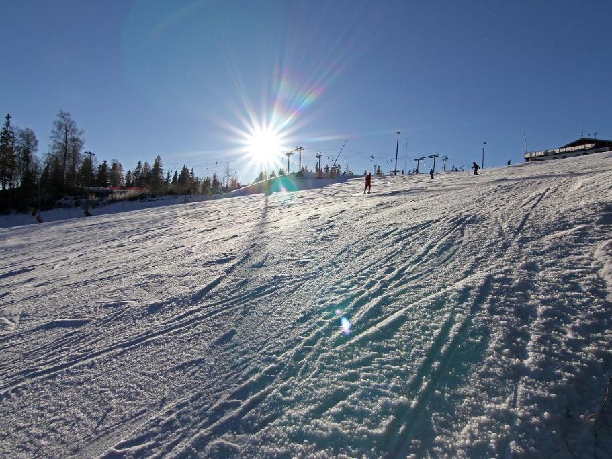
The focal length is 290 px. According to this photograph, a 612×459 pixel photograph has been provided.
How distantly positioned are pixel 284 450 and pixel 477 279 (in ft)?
11.4

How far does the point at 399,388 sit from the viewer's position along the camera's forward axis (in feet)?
8.74

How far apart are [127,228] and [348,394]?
14.1 meters

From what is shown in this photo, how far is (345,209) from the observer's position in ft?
37.8

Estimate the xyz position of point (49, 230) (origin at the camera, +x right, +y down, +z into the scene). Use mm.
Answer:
(-14603, 40, 16097)

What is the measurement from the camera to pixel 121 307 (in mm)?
4755

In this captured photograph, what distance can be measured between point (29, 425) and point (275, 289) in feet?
10.3

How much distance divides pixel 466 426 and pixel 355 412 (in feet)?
2.84

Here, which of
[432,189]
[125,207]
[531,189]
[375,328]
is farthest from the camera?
[125,207]

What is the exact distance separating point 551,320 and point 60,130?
210 ft

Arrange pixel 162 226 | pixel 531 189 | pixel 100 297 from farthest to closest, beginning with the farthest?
pixel 162 226
pixel 531 189
pixel 100 297

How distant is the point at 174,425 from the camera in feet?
8.32

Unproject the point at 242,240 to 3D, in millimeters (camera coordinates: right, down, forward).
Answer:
(-1891, 340, 8547)

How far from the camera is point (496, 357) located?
284cm

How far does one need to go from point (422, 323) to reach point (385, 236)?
3.67 m

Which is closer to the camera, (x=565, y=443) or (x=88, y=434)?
(x=565, y=443)

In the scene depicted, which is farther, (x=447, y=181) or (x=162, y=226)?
(x=447, y=181)

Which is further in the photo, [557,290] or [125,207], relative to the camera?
[125,207]

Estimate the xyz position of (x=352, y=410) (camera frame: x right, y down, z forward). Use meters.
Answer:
(0.40, 1.58, 2.53)

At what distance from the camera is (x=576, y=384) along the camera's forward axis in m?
2.49

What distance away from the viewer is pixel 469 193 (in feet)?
38.1

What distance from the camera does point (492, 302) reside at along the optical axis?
3646mm

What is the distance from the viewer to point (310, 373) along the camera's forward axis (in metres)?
2.96
